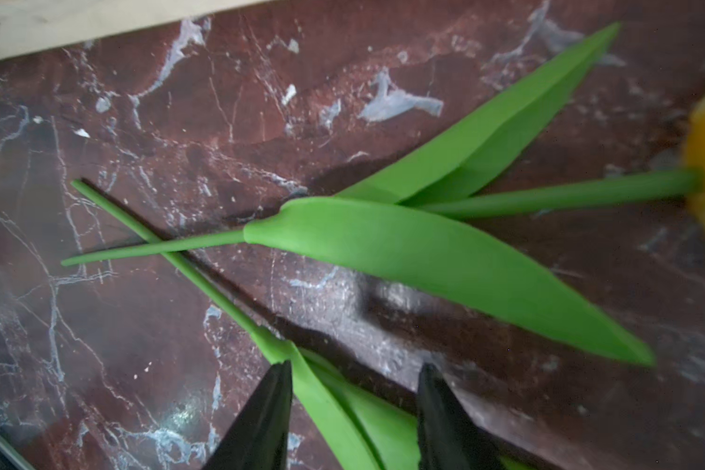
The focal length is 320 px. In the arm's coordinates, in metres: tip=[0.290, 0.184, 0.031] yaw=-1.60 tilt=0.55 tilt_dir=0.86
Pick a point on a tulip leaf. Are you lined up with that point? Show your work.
Tulip leaf: at (346, 425)
Where the gripper would land: (376, 344)
Offset right in the picture ≈ -0.006 m
Offset up in the picture ≈ -0.023 m
Picture right, in the arm's axes = (cos(yaw), sin(yaw)) = (cos(-1.60), sin(-1.60)) = (-0.029, -1.000)
Picture up, in the arm's axes = (-sin(yaw), cos(yaw)) = (1.000, -0.029)
Move = offset right · picture right + offset up · picture up = -0.006 · (-0.029, -1.000) + (-0.023) · (1.000, -0.029) = (-0.023, 0.007) m
New position = tip + move = (0.290, 0.184) + (-0.023, 0.007) = (0.267, 0.191) m
Distance to move = √((-0.023)² + 0.007²) = 0.024 m
Lined up (within 0.02 m)? 0.024 ≥ 0.02, so no
